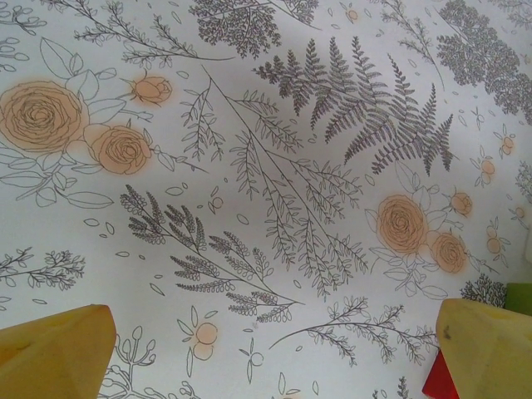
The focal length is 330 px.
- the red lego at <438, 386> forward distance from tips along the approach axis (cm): 5
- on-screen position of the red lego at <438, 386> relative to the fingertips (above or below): below
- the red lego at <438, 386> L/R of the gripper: right
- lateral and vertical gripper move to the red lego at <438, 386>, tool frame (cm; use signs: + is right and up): 10, -11
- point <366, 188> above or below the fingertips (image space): above
